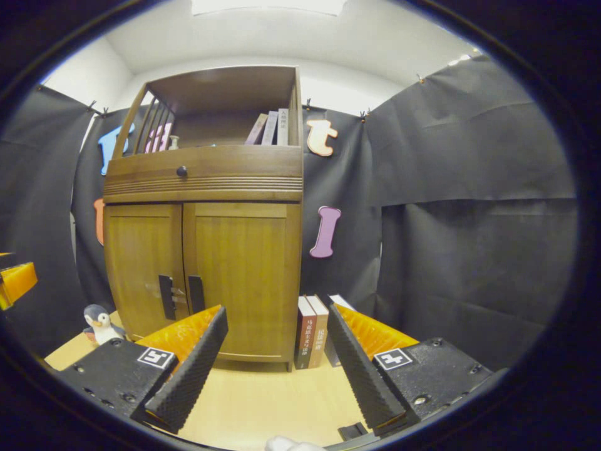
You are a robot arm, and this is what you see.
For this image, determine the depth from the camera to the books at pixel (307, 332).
0.502 meters
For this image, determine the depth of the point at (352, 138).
1.138 meters
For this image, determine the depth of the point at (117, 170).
0.352 meters
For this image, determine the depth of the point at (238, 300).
0.442 meters
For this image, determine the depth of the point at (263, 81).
0.556 meters
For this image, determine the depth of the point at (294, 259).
0.450 meters
